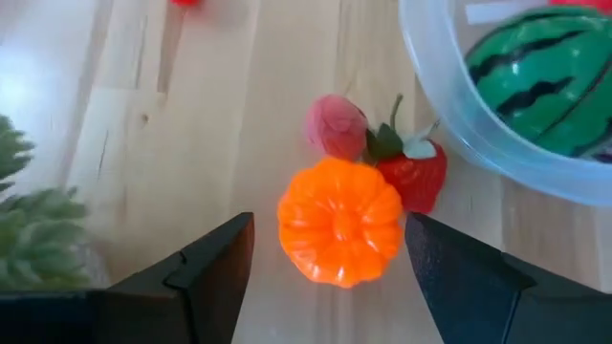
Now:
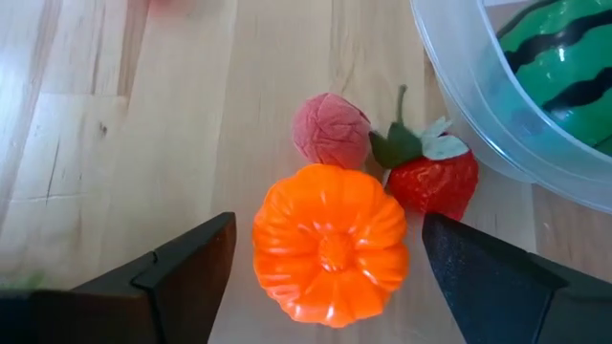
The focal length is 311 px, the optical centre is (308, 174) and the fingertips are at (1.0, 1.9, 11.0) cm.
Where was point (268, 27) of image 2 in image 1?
[284, 35]
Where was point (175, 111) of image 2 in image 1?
[205, 106]
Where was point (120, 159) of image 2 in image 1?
[158, 144]
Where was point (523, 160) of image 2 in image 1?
[484, 151]
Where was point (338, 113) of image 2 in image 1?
[341, 111]
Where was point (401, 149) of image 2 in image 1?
[387, 145]
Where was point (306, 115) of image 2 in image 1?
[315, 112]
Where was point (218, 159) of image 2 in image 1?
[240, 147]
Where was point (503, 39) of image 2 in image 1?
[471, 56]
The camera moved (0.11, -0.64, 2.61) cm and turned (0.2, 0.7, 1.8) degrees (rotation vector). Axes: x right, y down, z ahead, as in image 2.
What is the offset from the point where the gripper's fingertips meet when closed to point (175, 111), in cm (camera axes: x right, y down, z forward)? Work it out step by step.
Same point in image 1: (205, 106)
Lens distortion: small
With the camera's turn undone = (205, 106) rotated by (-0.2, -0.7, -1.8) degrees = (199, 110)
Disparity in x = 199 - 175 = 24 px
Pixels from centre = 199 - 308 = -109 px
Depth = (focal length * move right - pixels from centre * move ahead) / disparity = (311 * 0.11 - (-109) * 2.61) / 24 = (34.21 - (-284.49)) / 24 = 318.7 / 24 = 13.3 cm
Right of the camera = (x - centre x) * depth / focal length = (175 - 308) * 13.3 / 311 = -5.7 cm
Down from the camera = (y - centre y) * depth / focal length = (111 - 174) * 13.3 / 311 = -2.7 cm
Offset = (right, down, depth) - fingertips = (-5.7, -2.7, 13.3) - (1.0, 1.9, 11.0) = (-6.7, -4.6, 2.3) cm
Between the fingers? no
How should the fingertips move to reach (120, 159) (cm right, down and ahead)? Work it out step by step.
Same point in image 1: (158, 144)
Lens distortion: small
With the camera's turn undone = (158, 144) rotated by (-0.2, -0.7, -1.8) degrees = (152, 150)
Disparity in x = 152 - 120 = 32 px
Pixels from centre = 152 - 308 = -156 px
Depth = (focal length * move right - pixels from centre * move ahead) / disparity = (311 * 0.11 - (-156) * 2.61) / 32 = (34.21 - (-407.16)) / 32 = 441.37 / 32 = 13.8 cm
Right of the camera ~ -8.5 cm
Down from the camera ~ -0.7 cm
Offset = (right, down, depth) - fingertips = (-8.5, -0.7, 13.8) - (1.0, 1.9, 11.0) = (-9.5, -2.6, 2.8) cm
Between the fingers? no
